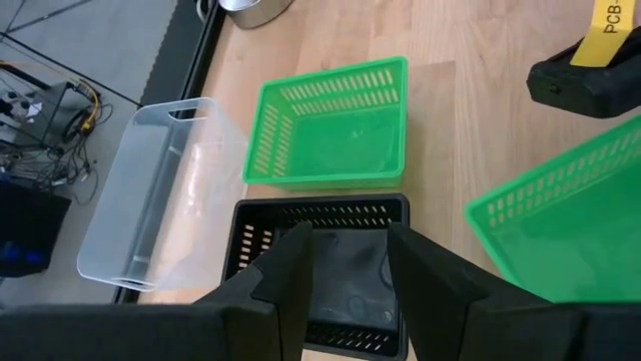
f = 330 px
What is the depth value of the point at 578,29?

Approximately 27.8 centimeters.

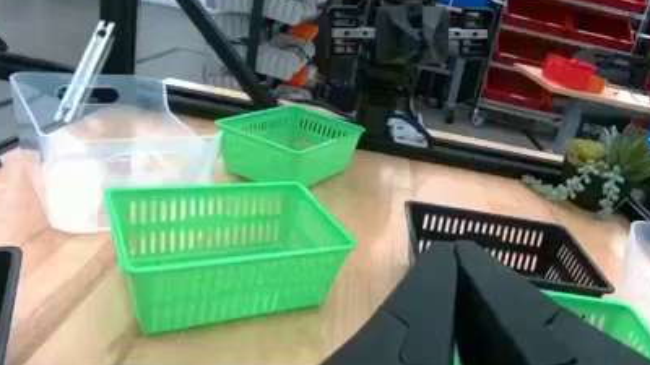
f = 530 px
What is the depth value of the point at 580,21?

Approximately 394.8 centimeters.

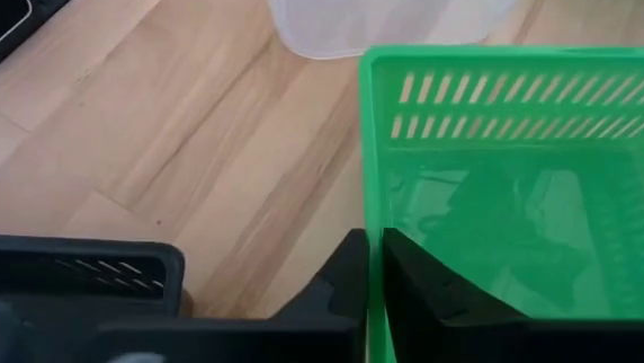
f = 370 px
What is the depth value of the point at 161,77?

Approximately 19.2 centimeters.

